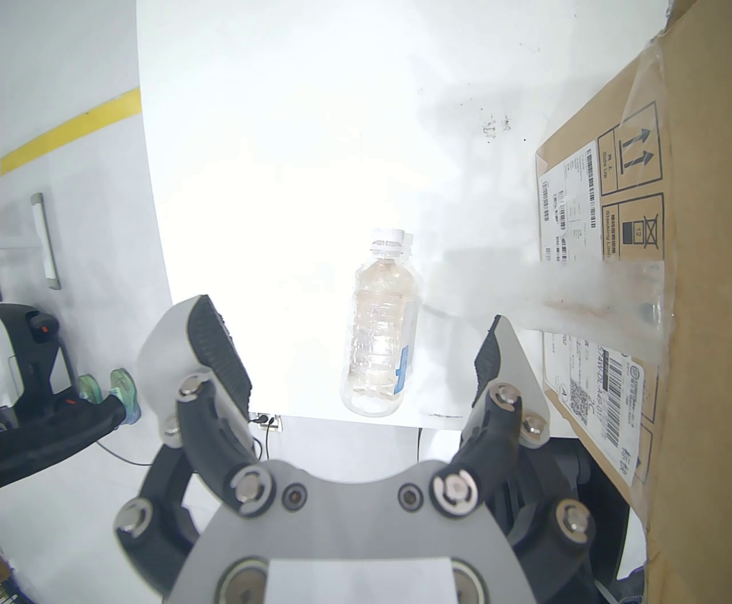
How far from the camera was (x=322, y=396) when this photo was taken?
347mm

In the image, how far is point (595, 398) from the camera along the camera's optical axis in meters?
0.175

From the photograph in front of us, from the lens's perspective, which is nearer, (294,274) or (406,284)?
(406,284)

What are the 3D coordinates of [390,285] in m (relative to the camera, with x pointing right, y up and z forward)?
(0.033, 0.019, 0.264)

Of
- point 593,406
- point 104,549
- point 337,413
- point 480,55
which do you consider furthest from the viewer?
point 104,549

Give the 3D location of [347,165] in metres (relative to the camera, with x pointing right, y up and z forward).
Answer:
(-0.010, 0.146, 0.284)

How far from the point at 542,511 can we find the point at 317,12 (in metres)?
0.410

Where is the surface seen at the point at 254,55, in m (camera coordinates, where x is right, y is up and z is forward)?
(-0.113, 0.273, 0.282)

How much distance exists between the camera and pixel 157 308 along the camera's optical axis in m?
1.179

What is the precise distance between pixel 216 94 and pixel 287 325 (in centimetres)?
28.2

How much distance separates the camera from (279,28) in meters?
0.270

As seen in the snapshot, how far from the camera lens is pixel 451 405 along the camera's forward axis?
1.013 feet

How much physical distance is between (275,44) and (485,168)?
0.845 ft

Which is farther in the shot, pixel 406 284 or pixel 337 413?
pixel 337 413

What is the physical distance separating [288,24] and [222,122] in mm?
124

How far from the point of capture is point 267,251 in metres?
0.326

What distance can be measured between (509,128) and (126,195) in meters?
1.430

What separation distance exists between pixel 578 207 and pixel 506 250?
3.63 inches

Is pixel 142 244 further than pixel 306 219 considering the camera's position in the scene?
Yes

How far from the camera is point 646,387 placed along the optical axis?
12.3 cm

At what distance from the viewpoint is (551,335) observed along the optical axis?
24.8 cm

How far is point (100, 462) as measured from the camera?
149.1 centimetres

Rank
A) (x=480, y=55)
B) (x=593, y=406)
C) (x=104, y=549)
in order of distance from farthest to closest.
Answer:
(x=104, y=549) > (x=480, y=55) > (x=593, y=406)
